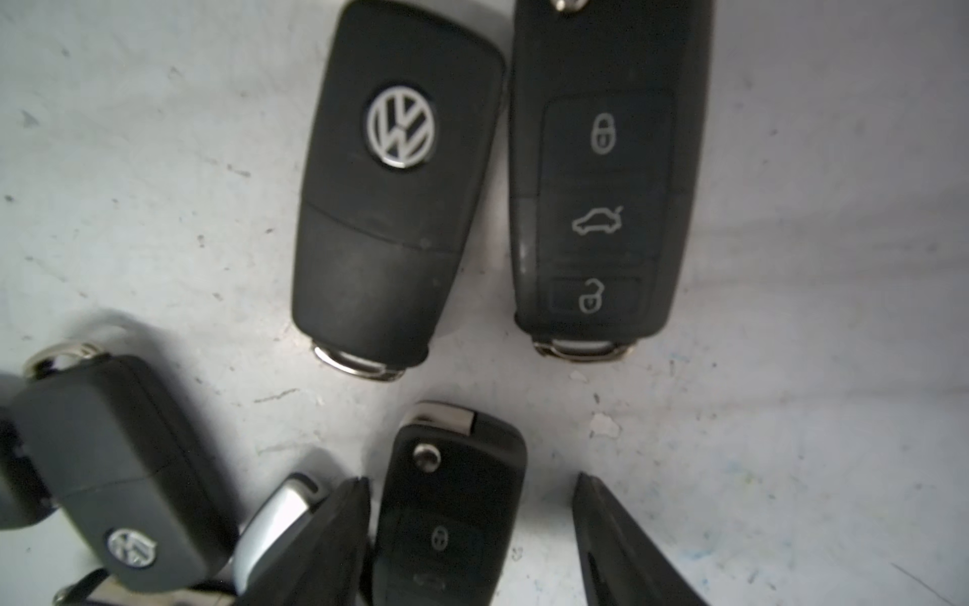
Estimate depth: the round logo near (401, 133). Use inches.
The round logo near (401, 133) sits about 2.4 in away.
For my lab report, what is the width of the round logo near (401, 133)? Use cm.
Maybe 1.3 cm.
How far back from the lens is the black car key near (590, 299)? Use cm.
6.5 cm from the camera.
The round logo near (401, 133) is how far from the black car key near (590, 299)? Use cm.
That's roughly 4.5 cm.
